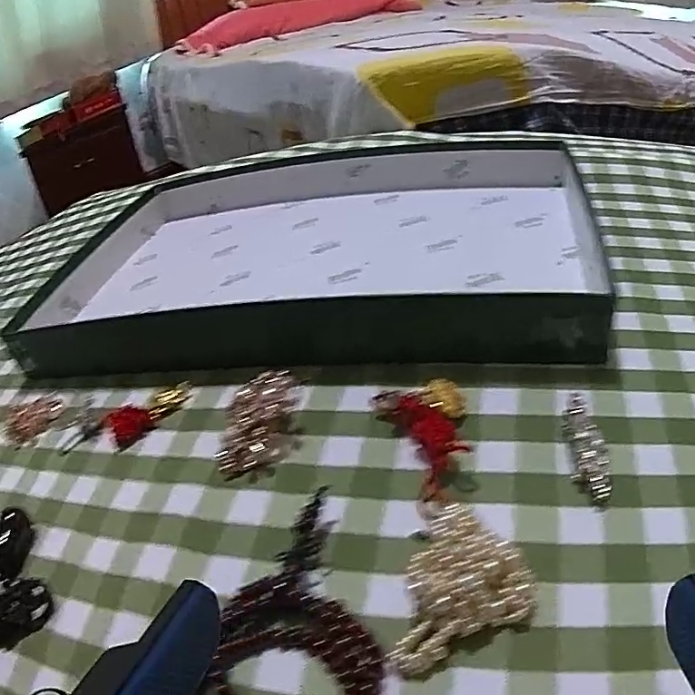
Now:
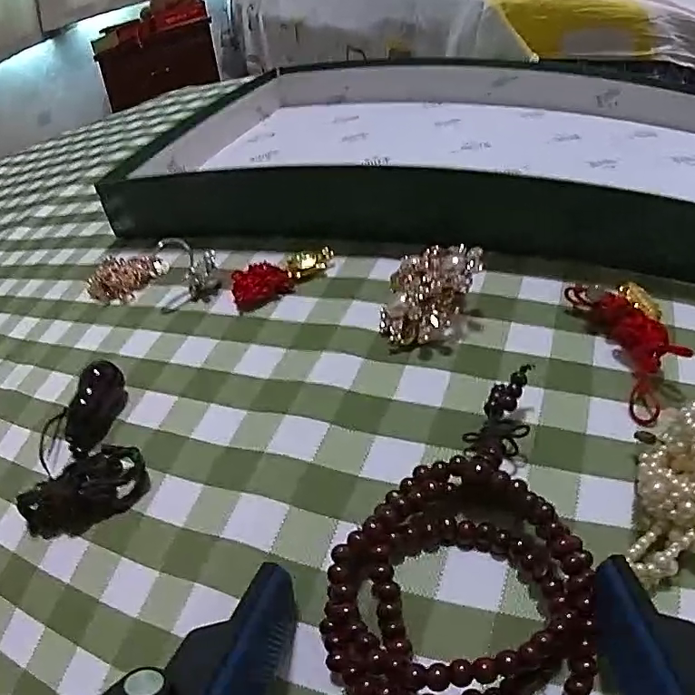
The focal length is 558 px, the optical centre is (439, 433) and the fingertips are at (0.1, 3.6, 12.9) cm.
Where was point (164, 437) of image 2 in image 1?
[64, 567]
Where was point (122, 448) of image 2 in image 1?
[33, 580]
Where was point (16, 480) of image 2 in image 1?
out of view
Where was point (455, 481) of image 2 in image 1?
[267, 597]
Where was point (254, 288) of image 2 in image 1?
[124, 429]
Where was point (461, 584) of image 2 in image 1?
[273, 676]
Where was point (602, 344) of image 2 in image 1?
[406, 445]
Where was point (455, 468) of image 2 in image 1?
[267, 586]
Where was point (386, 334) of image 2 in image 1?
[221, 464]
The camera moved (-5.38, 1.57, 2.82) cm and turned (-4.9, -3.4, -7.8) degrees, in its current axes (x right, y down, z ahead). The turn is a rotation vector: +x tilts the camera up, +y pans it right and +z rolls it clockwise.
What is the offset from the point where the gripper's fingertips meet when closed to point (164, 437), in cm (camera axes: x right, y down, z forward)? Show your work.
In image 1: (64, 567)
Lens distortion: too large to triangulate
Estimated depth ≈ 15.9 cm
Right of the camera ≈ -8.6 cm
Down from the camera ≈ 0.1 cm
From the fingertips = (right, down, depth) − fingertips = (-8.6, 0.1, 15.9) − (0.1, 3.6, 12.9) = (-8.7, -3.5, 3.0) cm
Between the fingers? no
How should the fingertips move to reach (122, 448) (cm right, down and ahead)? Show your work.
In image 1: (33, 580)
Lens distortion: too large to triangulate
Estimated depth ≈ 14.7 cm
Right of the camera ≈ -9.4 cm
Down from the camera ≈ 0.5 cm
From the fingertips = (right, down, depth) − fingertips = (-9.4, 0.5, 14.7) − (0.1, 3.6, 12.9) = (-9.5, -3.1, 1.8) cm
Between the fingers? no
